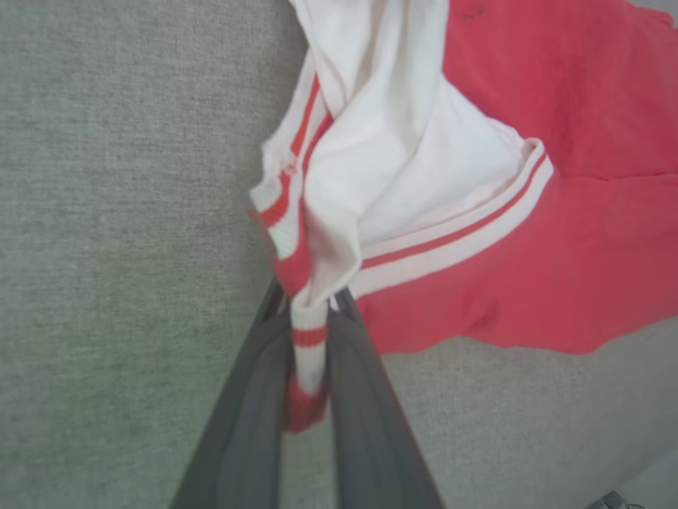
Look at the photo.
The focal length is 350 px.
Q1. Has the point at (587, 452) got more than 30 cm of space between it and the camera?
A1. no

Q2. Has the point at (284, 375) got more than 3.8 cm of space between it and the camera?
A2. yes

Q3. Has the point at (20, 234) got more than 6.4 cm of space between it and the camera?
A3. yes

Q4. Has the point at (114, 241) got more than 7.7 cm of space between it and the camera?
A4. yes

